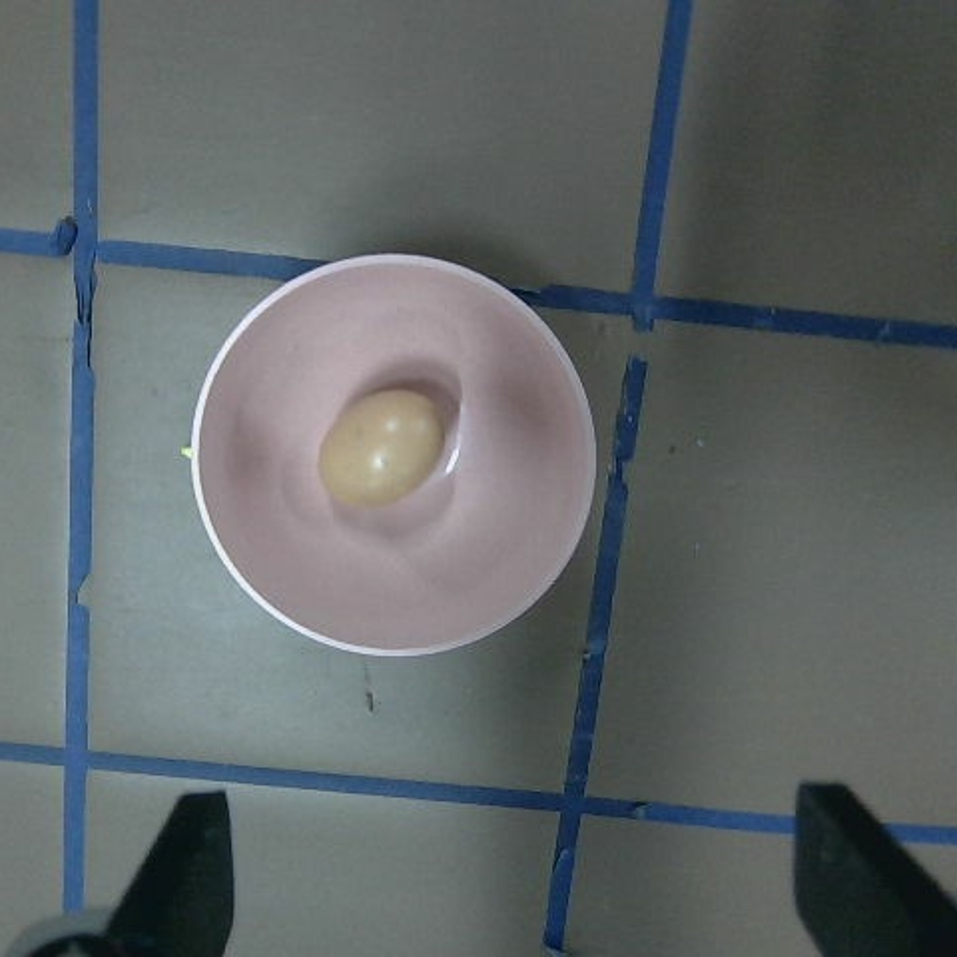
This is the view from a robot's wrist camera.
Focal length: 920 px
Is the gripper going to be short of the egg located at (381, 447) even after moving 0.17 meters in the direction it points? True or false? True
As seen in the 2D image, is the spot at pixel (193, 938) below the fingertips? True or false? True
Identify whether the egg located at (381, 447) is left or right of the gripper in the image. Left
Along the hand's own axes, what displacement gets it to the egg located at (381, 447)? Left 0.034 meters, up 0.048 meters and forward 0.231 meters
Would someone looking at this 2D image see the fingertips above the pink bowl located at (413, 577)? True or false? False
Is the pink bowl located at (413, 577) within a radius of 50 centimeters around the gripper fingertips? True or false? True
